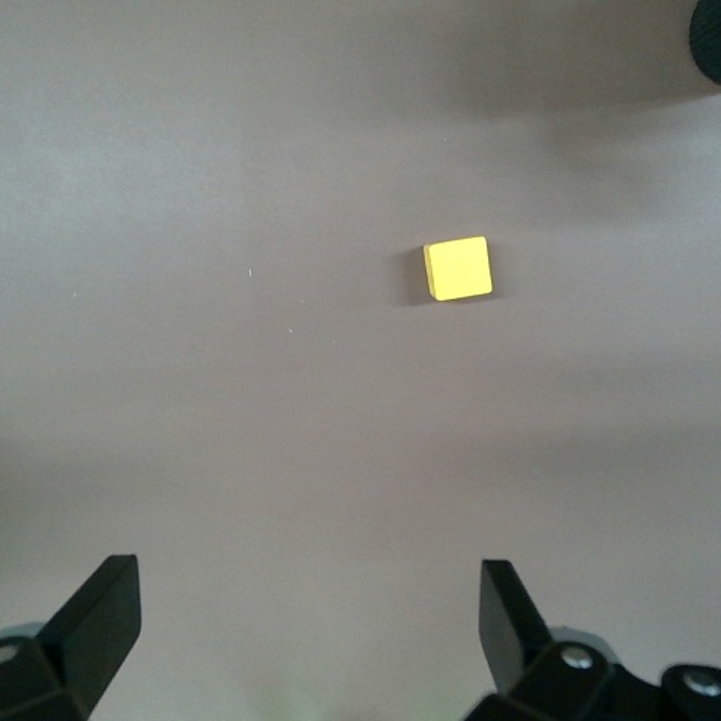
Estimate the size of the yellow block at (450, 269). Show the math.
Physical size ≈ 5.4 cm
Edges: (427, 273), (489, 264)
Size in pixels = √((489 - 427)² + (273 - 264)²) = 63 px
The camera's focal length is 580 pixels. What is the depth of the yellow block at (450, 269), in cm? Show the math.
Depth = focal length · physical size / size in pixels = 580 · 5.4 / 63 = 49.7 cm
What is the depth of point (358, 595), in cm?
62.5
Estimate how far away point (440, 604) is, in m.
0.626
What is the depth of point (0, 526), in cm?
61.4
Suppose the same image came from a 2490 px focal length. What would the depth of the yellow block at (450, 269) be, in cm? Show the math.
Depth = focal length · physical size / size in pixels = 2490 · 5.4 / 63 = 213.4 cm
